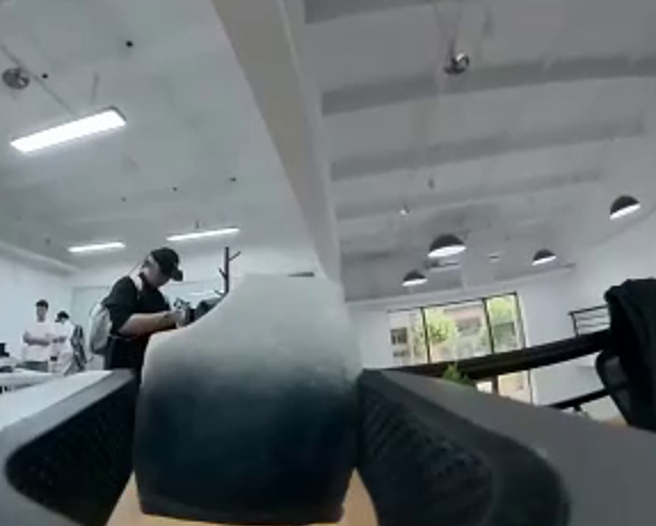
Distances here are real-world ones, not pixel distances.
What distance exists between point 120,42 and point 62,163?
2.697 meters

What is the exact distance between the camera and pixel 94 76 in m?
2.682

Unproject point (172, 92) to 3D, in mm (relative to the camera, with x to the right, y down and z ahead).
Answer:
(-1651, -1862, 3214)

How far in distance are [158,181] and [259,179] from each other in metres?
1.715

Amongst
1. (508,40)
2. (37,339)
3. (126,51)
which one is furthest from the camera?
(37,339)

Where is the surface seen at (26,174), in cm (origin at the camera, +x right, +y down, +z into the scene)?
(-478.7, -129.7, 407.3)

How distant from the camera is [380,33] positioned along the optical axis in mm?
3010

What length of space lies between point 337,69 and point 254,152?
182.5 centimetres

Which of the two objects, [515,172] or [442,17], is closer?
[442,17]

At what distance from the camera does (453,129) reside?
479.9 cm

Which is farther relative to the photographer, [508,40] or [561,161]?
[561,161]

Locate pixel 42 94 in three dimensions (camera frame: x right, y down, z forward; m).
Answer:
(-3.085, -1.806, 2.663)

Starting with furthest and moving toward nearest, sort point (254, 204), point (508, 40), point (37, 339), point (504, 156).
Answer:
1. point (254, 204)
2. point (504, 156)
3. point (37, 339)
4. point (508, 40)

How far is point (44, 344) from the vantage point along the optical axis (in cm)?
409.0

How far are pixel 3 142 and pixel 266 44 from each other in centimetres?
472.6

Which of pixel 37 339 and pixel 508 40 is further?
pixel 37 339

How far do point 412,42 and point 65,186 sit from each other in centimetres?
567.9

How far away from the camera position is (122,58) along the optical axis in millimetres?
2569

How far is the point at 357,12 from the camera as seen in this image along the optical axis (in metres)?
2.445

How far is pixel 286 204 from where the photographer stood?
664.0 centimetres

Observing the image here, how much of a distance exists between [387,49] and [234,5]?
2871 mm

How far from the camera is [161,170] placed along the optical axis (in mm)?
4796

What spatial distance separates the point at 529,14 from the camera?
9.612 feet
